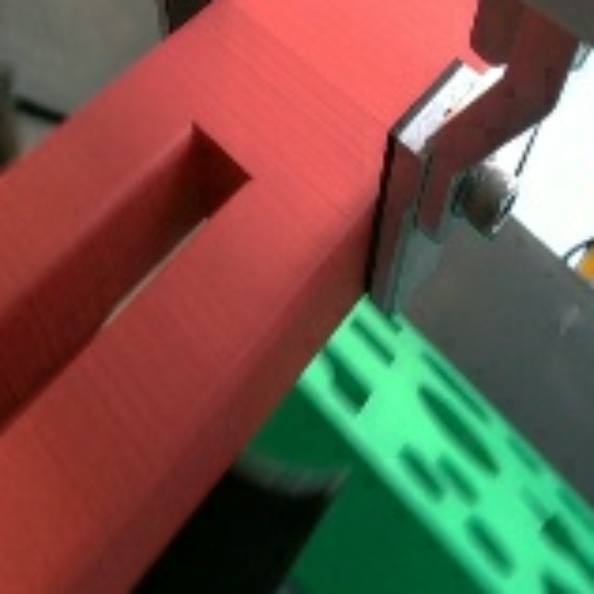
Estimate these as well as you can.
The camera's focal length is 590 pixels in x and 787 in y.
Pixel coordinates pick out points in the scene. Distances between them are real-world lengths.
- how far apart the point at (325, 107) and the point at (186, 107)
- About 3.1 centimeters apart.
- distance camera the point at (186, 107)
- The point at (186, 107) sits about 13.0 centimeters away.
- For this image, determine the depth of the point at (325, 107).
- 13.0 centimeters from the camera.
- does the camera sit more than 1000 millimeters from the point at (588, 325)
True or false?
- false
